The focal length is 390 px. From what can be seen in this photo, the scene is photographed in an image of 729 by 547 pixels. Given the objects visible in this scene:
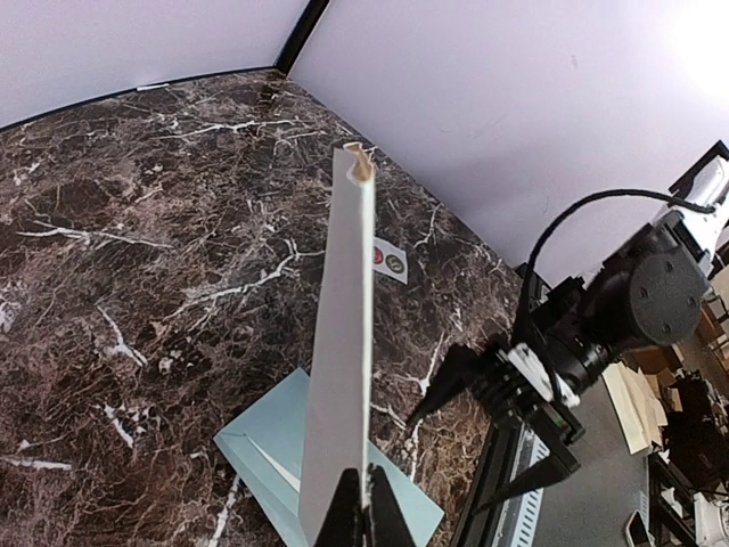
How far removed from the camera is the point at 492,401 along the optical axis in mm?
190

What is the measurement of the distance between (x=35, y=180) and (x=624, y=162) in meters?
0.933

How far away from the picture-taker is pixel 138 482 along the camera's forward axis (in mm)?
236

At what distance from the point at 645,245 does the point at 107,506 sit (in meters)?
0.463

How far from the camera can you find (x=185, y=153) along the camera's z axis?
18.59 inches

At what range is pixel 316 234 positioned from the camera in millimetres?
511

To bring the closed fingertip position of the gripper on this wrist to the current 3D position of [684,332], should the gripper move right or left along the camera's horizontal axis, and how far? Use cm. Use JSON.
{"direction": "right", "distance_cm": 19.5}

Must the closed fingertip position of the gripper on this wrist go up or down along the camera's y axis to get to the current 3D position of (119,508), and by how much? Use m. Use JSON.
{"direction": "down", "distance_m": 0.118}

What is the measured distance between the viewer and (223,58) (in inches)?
25.58

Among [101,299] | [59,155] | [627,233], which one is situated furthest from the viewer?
[627,233]

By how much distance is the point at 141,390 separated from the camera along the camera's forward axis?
28.1 centimetres

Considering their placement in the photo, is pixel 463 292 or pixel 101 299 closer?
pixel 101 299

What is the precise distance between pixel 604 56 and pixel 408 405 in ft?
2.273

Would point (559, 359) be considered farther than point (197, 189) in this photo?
No

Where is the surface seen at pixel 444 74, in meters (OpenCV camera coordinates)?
(0.182, -0.405, 0.708)

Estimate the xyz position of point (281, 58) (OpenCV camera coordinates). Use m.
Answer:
(-0.171, -0.507, 0.812)

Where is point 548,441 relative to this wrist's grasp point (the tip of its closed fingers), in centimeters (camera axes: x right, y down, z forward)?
(12.9, 5.9, 13.5)

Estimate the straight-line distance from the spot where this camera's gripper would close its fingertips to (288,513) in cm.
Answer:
24.4

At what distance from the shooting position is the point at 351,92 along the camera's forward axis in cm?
81.9

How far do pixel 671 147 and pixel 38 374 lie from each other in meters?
0.976

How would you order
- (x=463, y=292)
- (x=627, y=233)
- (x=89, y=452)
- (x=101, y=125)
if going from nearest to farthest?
(x=89, y=452)
(x=101, y=125)
(x=463, y=292)
(x=627, y=233)

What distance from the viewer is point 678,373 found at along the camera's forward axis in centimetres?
261.8

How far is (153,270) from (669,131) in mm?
862

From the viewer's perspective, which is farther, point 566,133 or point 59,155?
point 566,133

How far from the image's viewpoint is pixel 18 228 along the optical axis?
0.938ft

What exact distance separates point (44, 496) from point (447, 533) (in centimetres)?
37.0

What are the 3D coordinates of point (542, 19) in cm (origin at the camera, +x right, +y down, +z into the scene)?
(35.1, -47.6, 56.5)
